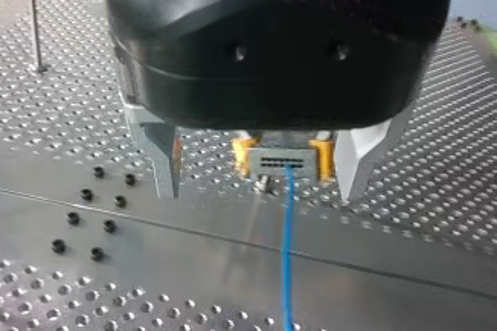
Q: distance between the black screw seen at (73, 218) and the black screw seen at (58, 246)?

0.030 m

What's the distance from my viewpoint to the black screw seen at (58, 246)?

0.360 m

